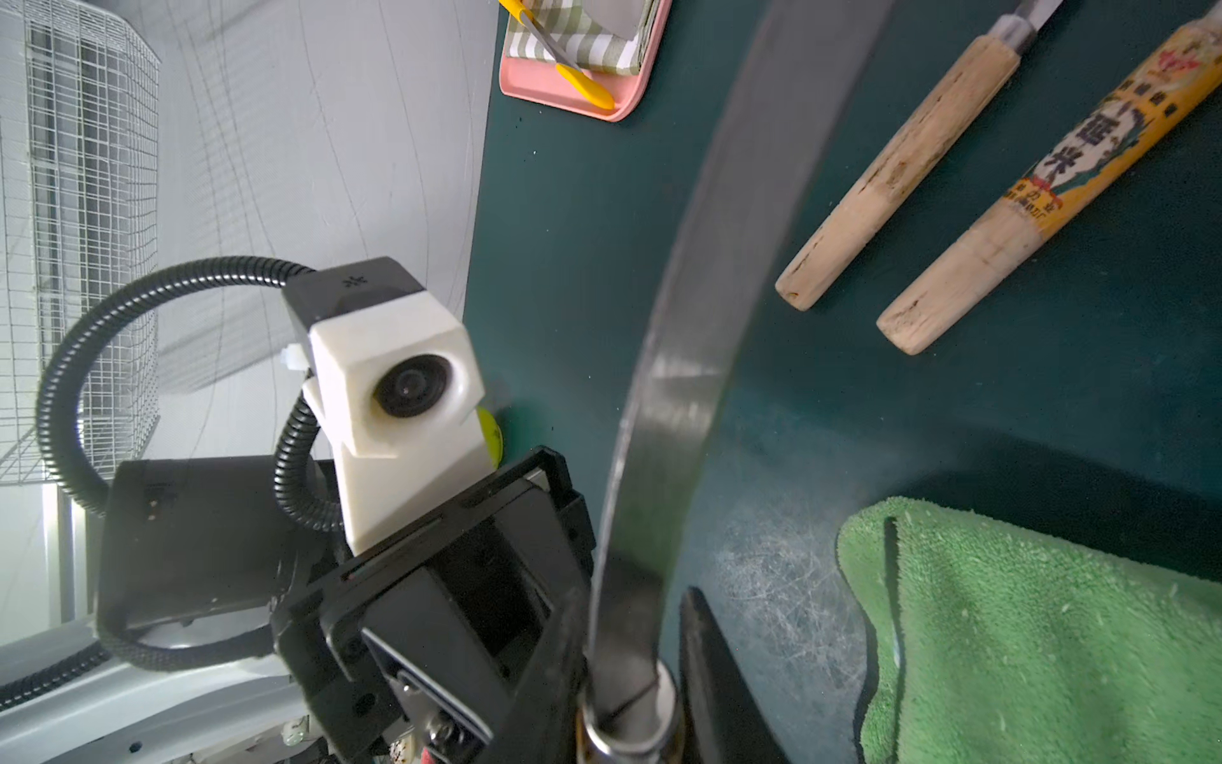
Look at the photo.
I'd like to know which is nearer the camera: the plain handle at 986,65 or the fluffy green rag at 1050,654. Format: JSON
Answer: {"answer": "fluffy green rag"}
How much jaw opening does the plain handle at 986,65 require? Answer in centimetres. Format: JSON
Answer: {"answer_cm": 2.1}
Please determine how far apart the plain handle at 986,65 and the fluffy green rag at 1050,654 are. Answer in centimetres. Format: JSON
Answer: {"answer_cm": 20.7}
